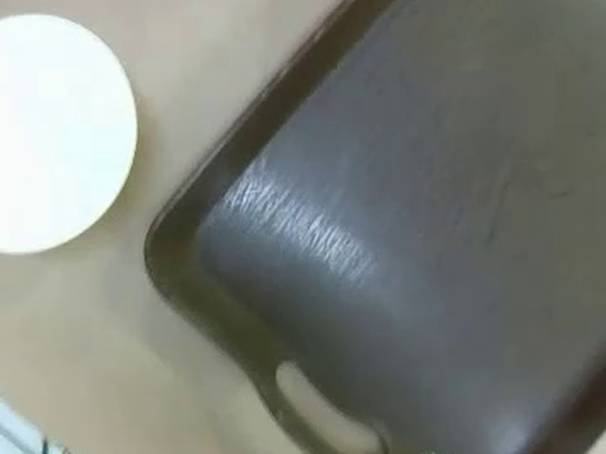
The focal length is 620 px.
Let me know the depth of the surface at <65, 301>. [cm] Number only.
32.7
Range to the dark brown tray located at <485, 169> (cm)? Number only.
34.8
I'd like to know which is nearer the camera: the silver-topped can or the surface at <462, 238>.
can't see any silver-topped can
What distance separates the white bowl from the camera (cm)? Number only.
27.9
